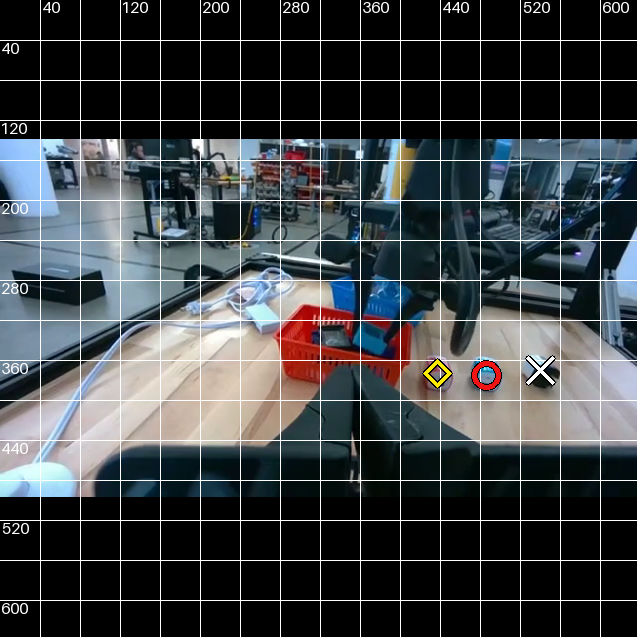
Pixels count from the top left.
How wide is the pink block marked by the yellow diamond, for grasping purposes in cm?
3 cm
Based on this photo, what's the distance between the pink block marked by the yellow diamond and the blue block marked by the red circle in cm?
6 cm
